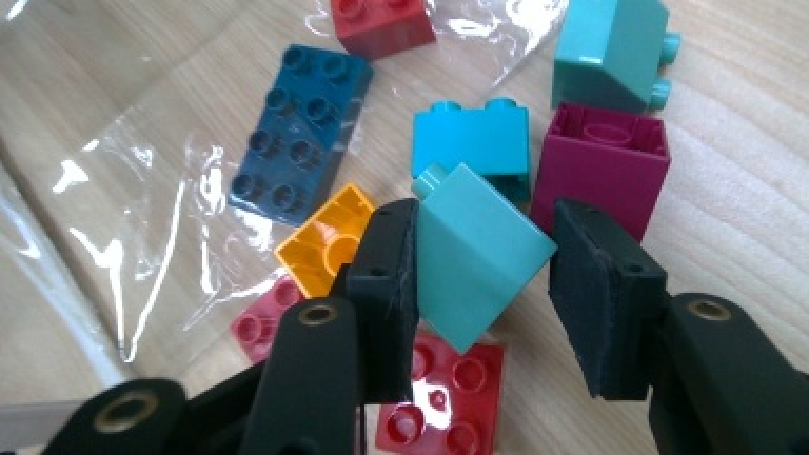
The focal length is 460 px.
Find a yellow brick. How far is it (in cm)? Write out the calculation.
Pixel: (321, 241)
Edges: (293, 277), (372, 204)
Span in the image = √((372 − 293)² + (277 − 204)²) = 108 px
True span ≈ 3.1 cm
Depth = focal length × true span ÷ span in the image = 460 × 3.1 ÷ 108 = 13.2 cm
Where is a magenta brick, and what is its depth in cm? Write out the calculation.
Pixel: (603, 165)
Edges: (540, 164), (661, 185)
Span in the image = √((661 − 540)² + (185 − 164)²) = 123 px
True span ≈ 3.0 cm
Depth = focal length × true span ÷ span in the image = 460 × 3.0 ÷ 123 = 11.2 cm
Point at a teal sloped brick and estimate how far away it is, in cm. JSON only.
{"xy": [479, 255], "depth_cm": 9.4}
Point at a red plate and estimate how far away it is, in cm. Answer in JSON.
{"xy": [439, 409], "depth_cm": 11.9}
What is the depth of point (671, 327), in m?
0.07
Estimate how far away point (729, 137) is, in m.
0.14
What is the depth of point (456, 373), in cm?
11.9
